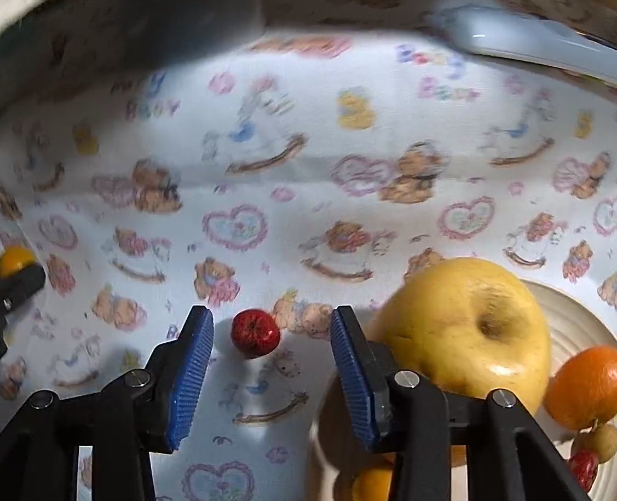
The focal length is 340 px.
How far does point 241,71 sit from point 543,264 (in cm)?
22.8

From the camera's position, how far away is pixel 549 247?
0.193 meters

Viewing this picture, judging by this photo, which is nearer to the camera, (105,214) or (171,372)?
(171,372)

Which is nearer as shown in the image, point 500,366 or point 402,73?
point 500,366

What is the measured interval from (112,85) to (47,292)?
0.188 m

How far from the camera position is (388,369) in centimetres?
8.3

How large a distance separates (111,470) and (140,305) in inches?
7.14

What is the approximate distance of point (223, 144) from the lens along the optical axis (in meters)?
0.142

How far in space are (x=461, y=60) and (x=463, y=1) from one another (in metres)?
0.111

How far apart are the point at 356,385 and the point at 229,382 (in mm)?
116

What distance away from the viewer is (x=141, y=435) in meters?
0.060

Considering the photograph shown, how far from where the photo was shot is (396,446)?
0.214 feet

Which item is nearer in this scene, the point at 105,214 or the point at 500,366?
the point at 500,366

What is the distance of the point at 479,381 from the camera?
0.091 m

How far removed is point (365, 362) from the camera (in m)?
0.085

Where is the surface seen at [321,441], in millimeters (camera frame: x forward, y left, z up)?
(130, -8, -83)

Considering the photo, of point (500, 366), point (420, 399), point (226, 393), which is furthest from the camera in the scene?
point (226, 393)

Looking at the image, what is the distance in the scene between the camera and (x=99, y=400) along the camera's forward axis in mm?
63

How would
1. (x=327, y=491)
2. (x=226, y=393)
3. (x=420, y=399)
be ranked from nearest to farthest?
(x=420, y=399) < (x=327, y=491) < (x=226, y=393)

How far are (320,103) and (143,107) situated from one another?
80 millimetres

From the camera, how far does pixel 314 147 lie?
5.70 inches

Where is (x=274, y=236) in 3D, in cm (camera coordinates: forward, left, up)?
(18.6, 1.9, 0.8)

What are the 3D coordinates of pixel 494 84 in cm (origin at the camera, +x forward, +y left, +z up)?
(12.0, -8.5, 7.1)
